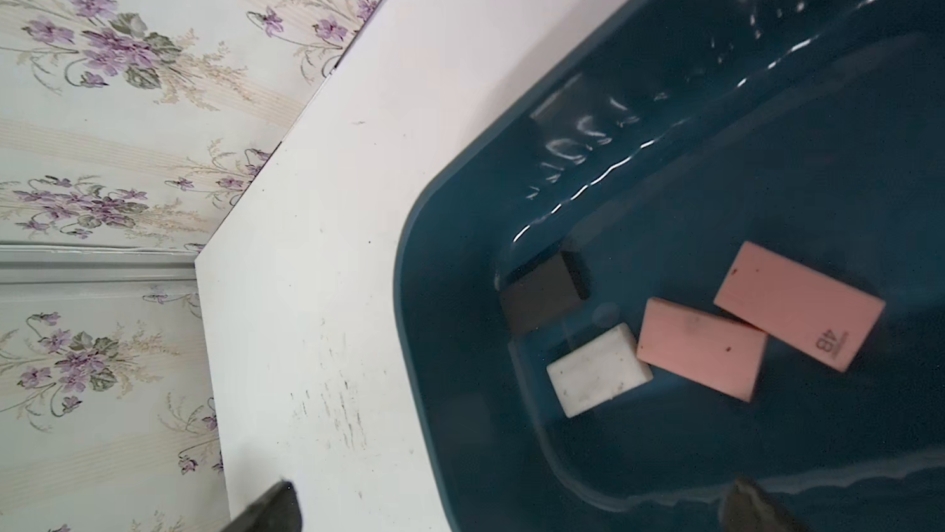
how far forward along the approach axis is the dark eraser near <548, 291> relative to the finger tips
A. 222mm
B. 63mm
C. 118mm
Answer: C. 118mm
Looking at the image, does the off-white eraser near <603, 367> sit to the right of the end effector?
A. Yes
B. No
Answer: A. Yes
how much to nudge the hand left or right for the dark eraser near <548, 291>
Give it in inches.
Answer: Right: 0.7in
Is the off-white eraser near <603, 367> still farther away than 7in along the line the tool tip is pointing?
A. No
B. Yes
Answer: A. No
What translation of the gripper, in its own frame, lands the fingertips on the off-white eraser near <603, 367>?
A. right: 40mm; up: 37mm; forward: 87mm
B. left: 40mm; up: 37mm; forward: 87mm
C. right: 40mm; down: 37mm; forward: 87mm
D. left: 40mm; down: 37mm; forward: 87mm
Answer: C. right: 40mm; down: 37mm; forward: 87mm
